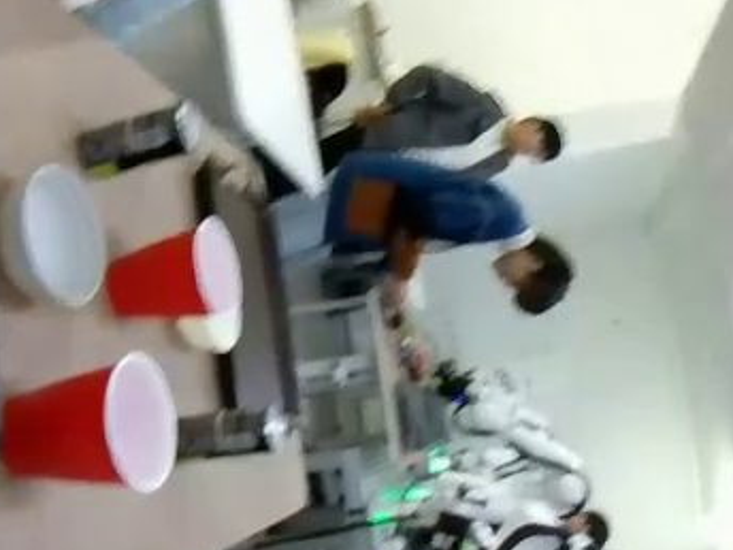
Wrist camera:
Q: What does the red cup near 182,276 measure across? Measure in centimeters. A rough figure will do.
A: roughly 7 cm
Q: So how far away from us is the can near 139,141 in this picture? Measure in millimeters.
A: About 702 mm from the camera.
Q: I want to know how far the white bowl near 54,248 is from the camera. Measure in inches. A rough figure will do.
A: Around 25 in.
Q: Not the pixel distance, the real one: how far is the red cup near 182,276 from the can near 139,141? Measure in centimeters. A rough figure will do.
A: About 13 cm.
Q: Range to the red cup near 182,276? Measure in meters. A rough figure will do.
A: I'd estimate 0.72 m.
